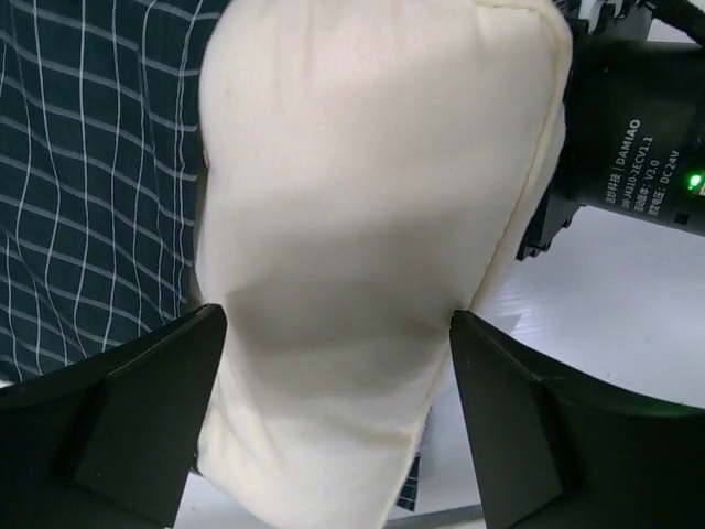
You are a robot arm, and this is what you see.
### Check whether the distance from the camera to pixel (334,405) exceeds 13 centimetres. Yes or no?
Yes

### Check whether the distance from the camera to pixel (495,398) exceeds 8 centimetres. Yes or no?
Yes

### Check whether the distance from the camera to pixel (672,357) exceeds 79 centimetres. Yes or no?
No

### Check whether the distance from the camera to pixel (682,128) exceeds 20 centimetres. Yes or no?
No

### Check whether the distance from the camera to pixel (163,481) exceeds 20 centimetres. Yes or no?
No

### Check whether the distance from the camera to pixel (108,498) exceeds 19 centimetres. Yes or no?
No

### What's the range from the camera to pixel (399,369)? Roughly is fine. Write numbers in words.
Sixteen centimetres

